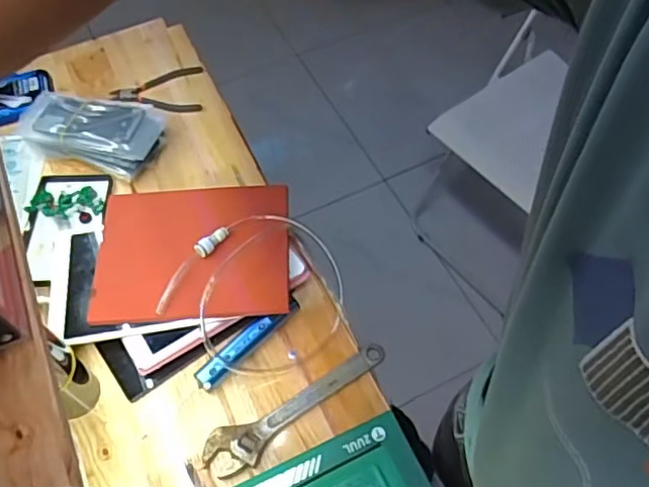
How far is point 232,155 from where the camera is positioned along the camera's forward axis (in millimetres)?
891

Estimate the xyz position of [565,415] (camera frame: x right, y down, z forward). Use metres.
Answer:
(0.117, 0.084, 0.296)

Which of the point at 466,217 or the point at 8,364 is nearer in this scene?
the point at 8,364

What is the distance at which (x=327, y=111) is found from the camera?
2.036 meters

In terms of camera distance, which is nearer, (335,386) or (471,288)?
(335,386)

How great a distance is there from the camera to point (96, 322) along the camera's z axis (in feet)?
2.393

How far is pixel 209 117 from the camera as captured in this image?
936mm

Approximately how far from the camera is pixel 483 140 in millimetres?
1218

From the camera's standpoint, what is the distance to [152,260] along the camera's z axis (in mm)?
773

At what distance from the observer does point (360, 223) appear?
160.8cm

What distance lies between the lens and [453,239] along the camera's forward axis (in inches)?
61.17

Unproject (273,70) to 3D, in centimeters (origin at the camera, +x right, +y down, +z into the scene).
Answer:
(-15.9, -54.0, 189.7)

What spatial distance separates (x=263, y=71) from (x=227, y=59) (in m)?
0.125

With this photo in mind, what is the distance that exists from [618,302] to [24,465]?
1.221ft

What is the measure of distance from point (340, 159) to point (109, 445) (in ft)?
3.934

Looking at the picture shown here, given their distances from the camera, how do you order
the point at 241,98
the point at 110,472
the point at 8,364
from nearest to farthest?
the point at 8,364 < the point at 110,472 < the point at 241,98

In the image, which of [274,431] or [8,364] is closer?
[8,364]

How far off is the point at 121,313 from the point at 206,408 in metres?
0.156

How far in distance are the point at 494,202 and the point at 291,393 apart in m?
0.978

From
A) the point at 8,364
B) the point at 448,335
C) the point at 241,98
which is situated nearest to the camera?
the point at 8,364

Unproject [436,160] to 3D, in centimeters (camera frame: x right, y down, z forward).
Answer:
(30.0, -22.4, 163.2)

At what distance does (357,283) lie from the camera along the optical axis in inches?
60.51

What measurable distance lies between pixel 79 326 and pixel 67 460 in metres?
0.351
